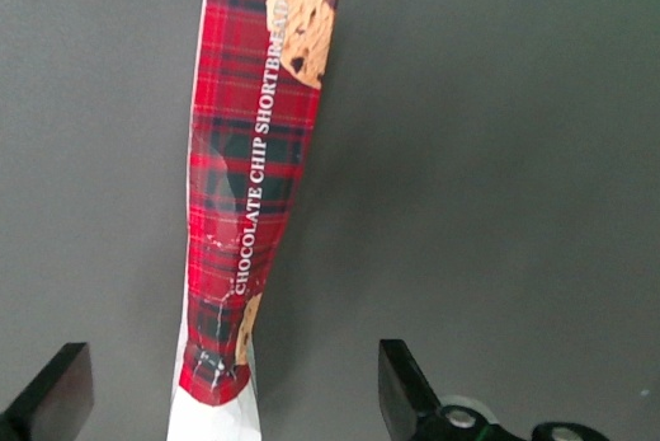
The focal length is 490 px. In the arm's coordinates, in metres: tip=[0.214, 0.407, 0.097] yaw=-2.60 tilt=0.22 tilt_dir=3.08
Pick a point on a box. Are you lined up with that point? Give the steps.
Box: at (254, 179)
Going straight down, the gripper lands at: (221, 293)
Error right in the picture ≈ 0.013 m
Error up in the picture ≈ 0.047 m
Picture right, in the arm's axes = (cos(yaw), sin(yaw)) = (cos(-2.60), sin(-2.60)) = (-0.857, -0.516)
Picture up, in the arm's axes = (-sin(yaw), cos(yaw)) = (0.516, -0.857)
Move = error right · picture right + error up · picture up = 0.013 · (-0.857, -0.516) + 0.047 · (0.516, -0.857) = (0.013, -0.047) m
Goal = tip + move = (0.214, 0.407) + (0.013, -0.047) = (0.227, 0.360) m
Distance to move = √(0.013² + (-0.047)²) = 0.049 m
Lined up (within 0.02 m)? 0.049 ≥ 0.02, so no
